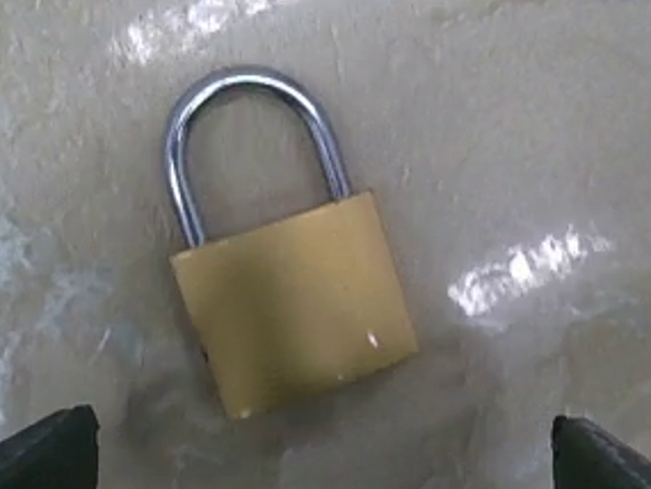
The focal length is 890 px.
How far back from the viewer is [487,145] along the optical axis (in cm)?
16.4

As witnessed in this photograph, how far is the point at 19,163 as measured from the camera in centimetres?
15.6

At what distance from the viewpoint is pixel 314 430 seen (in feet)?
0.552

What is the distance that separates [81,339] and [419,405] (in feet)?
0.210

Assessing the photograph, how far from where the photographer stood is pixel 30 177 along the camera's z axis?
157 millimetres

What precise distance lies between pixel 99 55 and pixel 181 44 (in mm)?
14

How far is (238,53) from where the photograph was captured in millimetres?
157

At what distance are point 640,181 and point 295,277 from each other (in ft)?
0.229

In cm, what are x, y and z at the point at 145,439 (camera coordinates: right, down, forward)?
(-3.3, 3.6, 16.5)

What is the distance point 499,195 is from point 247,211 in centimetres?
4.7

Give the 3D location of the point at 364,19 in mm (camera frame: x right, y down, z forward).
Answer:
(7, -40, 159)

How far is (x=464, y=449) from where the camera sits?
172 mm

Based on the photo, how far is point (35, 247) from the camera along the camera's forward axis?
15.8 cm

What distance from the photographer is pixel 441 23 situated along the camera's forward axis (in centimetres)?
16.0

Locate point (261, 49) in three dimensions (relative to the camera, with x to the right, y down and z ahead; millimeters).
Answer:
(-11, -34, 158)

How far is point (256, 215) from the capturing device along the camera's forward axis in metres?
0.162

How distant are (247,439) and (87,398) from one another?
30 mm

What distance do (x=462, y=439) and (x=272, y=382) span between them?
0.043m
